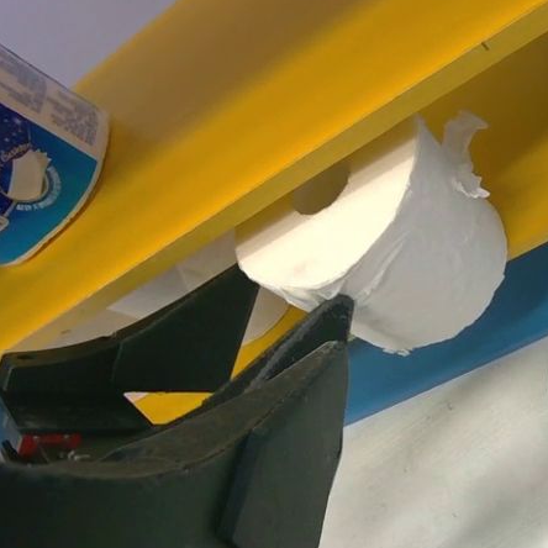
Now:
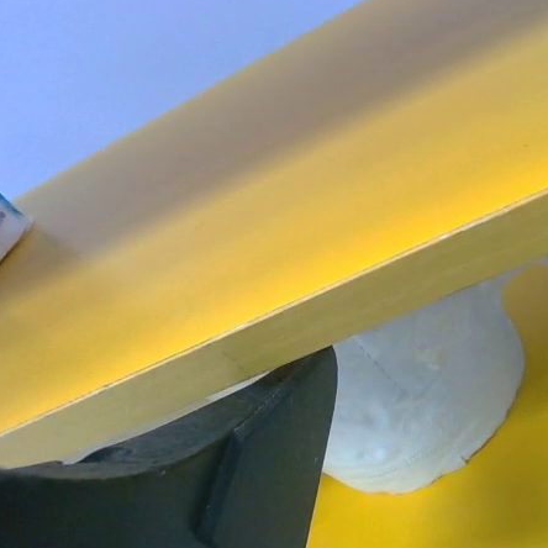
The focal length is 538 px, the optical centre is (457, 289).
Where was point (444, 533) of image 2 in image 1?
hidden
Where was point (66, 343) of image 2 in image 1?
[210, 177]
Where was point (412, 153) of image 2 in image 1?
[368, 53]
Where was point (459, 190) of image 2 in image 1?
[395, 75]
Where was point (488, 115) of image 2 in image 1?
[402, 28]
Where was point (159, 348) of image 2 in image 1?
[272, 168]
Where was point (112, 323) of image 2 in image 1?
[234, 163]
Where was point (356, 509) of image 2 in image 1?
hidden
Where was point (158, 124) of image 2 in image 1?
[162, 23]
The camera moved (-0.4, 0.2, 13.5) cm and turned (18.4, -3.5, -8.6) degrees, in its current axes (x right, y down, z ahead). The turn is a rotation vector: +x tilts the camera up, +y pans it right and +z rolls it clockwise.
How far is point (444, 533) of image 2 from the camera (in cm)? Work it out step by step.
Match in image 1: hidden, so can't triangulate
Estimated depth ≈ 19.6 cm
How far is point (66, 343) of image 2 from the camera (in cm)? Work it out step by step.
Match in image 1: (210, 177)
Lens distortion: too large to triangulate
Estimated depth ≈ 12.4 cm
